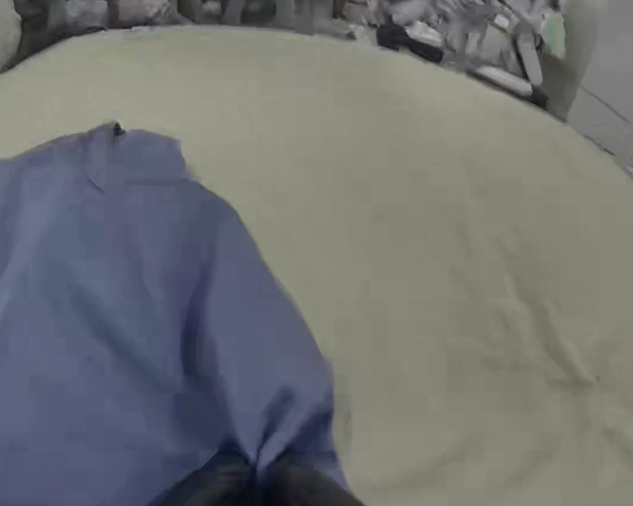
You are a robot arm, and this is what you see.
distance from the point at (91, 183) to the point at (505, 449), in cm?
Roughly 26.3 cm in a straight line.
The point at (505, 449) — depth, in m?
The point at (505, 449) sits about 0.124 m away.
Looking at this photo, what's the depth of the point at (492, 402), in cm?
14.1 cm or so.
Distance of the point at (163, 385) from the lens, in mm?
About 109 mm from the camera.
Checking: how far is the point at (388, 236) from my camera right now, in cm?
Roughly 20.9 cm.
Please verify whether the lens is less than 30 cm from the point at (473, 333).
Yes
